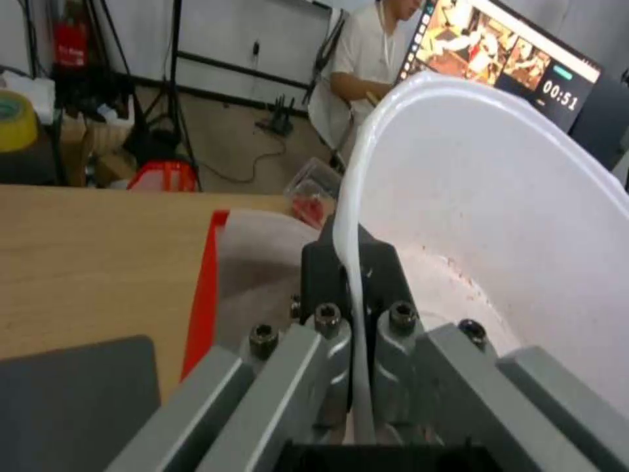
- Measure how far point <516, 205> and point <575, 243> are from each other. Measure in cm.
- 3.9 cm
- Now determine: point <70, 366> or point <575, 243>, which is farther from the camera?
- point <70, 366>
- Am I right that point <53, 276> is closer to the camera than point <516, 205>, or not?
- no
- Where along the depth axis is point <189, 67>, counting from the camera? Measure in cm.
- 254.0 cm
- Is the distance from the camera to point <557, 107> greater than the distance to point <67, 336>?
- yes
